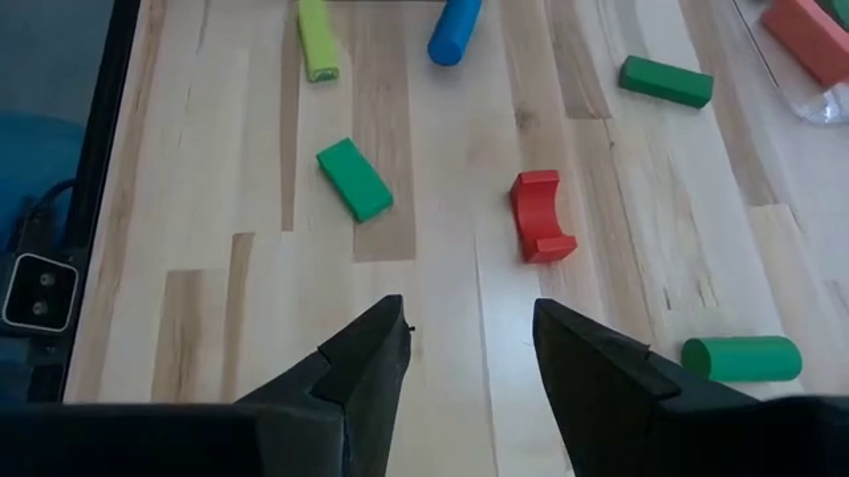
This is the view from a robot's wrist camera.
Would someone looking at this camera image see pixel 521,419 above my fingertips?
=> no
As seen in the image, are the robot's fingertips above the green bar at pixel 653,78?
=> no
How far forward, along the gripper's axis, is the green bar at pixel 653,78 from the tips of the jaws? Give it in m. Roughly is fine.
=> 0.29 meters
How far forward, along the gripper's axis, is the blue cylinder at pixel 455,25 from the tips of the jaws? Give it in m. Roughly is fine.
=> 0.29 meters
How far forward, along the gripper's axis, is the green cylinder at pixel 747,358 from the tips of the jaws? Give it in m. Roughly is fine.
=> 0.13 meters
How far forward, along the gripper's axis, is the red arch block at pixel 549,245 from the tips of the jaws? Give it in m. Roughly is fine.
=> 0.17 meters
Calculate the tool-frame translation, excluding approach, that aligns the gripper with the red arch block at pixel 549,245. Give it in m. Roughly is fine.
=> 0.07 meters right, then 0.05 meters down
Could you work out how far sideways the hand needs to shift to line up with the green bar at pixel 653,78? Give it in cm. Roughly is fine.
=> 17 centimeters right
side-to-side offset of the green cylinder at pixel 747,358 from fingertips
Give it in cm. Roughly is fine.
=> 19 centimeters right
